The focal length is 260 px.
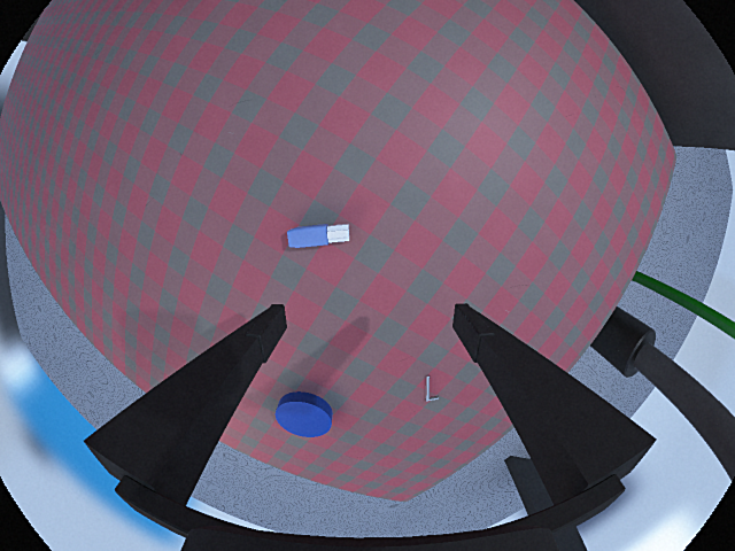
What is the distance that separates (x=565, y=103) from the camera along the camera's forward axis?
0.153 meters

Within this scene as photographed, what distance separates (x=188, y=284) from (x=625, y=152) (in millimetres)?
474

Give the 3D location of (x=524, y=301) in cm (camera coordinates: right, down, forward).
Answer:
(14.7, 2.4, 21.3)

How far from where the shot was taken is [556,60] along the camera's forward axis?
0.454ft

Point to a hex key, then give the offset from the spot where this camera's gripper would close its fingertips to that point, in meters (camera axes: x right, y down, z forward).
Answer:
(427,390), offset (0.059, 0.094, 0.110)

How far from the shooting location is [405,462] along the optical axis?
0.938 ft

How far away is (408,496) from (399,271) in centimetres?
40.2

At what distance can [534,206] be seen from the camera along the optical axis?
185mm

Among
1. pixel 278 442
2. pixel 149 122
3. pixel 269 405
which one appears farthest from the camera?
pixel 278 442

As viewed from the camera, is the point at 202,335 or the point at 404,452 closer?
the point at 202,335

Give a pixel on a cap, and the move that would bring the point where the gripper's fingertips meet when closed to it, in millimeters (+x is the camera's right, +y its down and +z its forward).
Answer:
[304, 414], offset (-64, 119, 103)

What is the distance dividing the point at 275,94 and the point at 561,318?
337 mm

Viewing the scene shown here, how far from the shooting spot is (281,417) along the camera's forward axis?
233 millimetres

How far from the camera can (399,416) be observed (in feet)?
0.830

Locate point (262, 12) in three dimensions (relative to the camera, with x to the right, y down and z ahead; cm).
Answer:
(-8.9, -22.3, 12.6)

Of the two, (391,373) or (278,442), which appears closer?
(391,373)

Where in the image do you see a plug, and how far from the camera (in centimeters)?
[317, 235], 17.9 centimeters

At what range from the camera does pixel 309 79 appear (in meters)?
0.153

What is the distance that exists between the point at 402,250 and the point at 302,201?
0.274 ft

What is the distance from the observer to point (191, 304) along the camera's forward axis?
207mm
